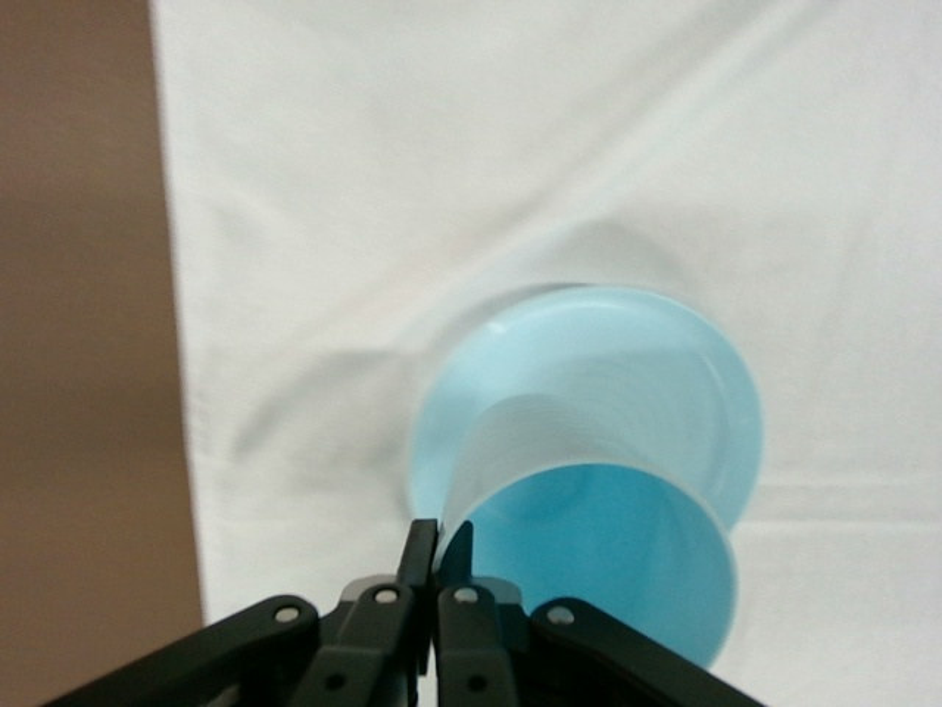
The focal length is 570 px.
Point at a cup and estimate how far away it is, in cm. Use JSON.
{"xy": [633, 482], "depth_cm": 25.4}
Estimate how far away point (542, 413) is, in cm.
27.4
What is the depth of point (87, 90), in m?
0.239
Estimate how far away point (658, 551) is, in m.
0.216
